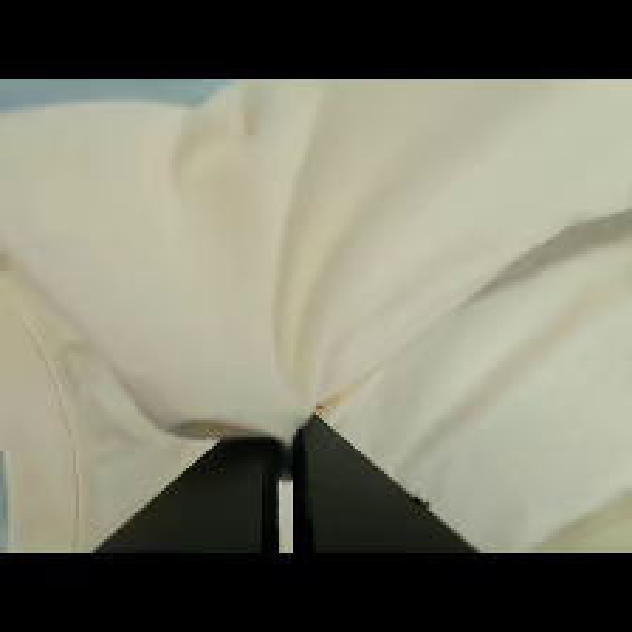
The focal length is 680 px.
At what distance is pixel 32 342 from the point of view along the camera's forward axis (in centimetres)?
24.6

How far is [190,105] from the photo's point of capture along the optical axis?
0.792 feet

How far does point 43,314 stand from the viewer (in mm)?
246

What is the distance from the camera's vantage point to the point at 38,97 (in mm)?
220

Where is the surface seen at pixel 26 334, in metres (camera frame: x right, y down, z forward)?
(-0.097, 0.003, 0.245)

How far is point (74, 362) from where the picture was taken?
0.256 meters

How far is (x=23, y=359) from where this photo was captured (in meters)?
0.246

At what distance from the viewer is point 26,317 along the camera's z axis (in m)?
0.243

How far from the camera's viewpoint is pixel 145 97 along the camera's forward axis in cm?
23.4

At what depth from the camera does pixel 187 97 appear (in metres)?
0.239
